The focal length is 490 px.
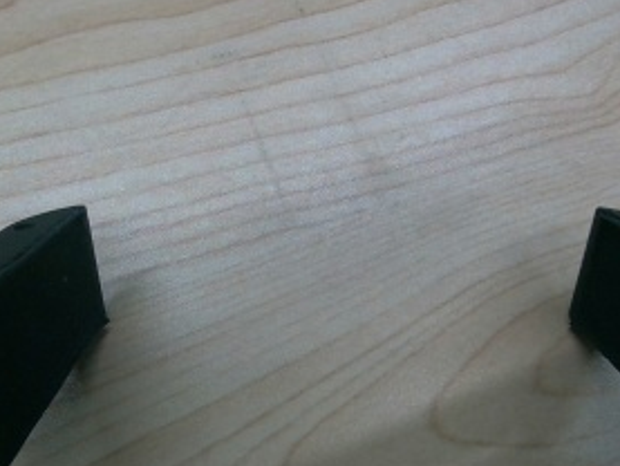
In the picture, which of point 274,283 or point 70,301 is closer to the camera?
point 70,301

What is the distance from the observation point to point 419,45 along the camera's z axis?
124 millimetres

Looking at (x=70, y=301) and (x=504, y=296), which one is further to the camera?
(x=504, y=296)

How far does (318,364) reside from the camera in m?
0.09

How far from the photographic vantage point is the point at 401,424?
0.293ft

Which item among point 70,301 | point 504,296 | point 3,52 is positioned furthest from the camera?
point 3,52

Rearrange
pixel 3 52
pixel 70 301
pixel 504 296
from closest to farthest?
pixel 70 301, pixel 504 296, pixel 3 52

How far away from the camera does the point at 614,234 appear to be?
0.247ft

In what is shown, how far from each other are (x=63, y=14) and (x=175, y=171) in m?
0.06

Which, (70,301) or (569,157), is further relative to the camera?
(569,157)

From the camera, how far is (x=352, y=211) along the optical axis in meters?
0.11

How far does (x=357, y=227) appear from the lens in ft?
0.34

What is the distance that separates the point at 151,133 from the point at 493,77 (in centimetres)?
8.4

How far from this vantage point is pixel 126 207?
0.10 meters

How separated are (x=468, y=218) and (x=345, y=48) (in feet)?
0.17

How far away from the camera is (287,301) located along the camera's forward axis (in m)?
0.10

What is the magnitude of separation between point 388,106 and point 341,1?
3.5 cm

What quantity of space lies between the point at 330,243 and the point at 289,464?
0.04 metres

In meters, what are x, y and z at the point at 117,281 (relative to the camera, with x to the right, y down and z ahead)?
(-0.039, 0.010, 0.099)

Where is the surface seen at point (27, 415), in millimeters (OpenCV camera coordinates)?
(-39, 25, 66)

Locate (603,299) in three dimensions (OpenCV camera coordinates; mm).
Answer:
(48, 11, 79)

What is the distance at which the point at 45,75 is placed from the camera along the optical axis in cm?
11.8

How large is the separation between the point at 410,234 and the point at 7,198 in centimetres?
8.7
